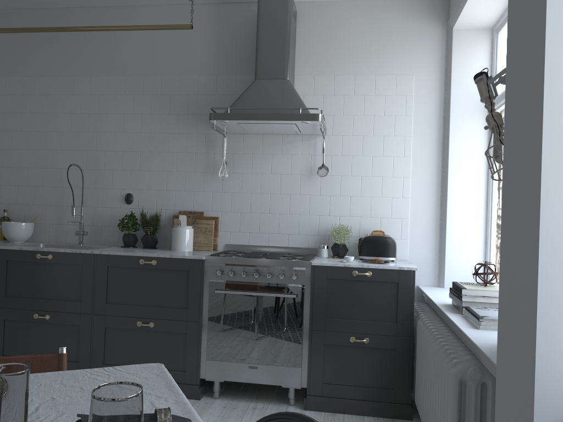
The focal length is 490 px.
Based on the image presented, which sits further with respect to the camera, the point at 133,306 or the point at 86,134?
the point at 86,134

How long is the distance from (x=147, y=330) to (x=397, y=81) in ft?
9.03

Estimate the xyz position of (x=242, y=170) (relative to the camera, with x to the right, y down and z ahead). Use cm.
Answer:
(-33, -35, 414)

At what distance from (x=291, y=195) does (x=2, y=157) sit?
269 centimetres

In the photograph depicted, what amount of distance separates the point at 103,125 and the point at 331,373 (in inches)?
112

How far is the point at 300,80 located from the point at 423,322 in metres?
2.18

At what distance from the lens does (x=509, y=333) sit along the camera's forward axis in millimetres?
1393

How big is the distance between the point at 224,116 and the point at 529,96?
2.51m

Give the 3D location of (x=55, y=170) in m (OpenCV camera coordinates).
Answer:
(-2.03, -0.37, 4.39)

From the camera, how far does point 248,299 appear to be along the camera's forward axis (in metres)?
3.49

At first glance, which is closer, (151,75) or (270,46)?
(270,46)

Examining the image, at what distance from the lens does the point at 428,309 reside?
3486 mm

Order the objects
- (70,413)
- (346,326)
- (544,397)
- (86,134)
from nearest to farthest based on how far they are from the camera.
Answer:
(70,413) → (544,397) → (346,326) → (86,134)

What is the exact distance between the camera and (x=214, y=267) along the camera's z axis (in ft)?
11.6

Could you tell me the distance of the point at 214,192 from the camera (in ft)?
13.7

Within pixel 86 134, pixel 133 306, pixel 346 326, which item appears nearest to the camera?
pixel 346 326

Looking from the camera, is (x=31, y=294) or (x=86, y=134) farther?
(x=86, y=134)

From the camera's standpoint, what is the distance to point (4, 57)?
448cm

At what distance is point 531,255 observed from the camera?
134 centimetres

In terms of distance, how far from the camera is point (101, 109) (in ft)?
14.2

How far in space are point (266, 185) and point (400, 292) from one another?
1439 millimetres

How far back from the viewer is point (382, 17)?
3.99m

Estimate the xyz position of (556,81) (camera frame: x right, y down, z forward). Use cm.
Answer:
(75, -36, 134)
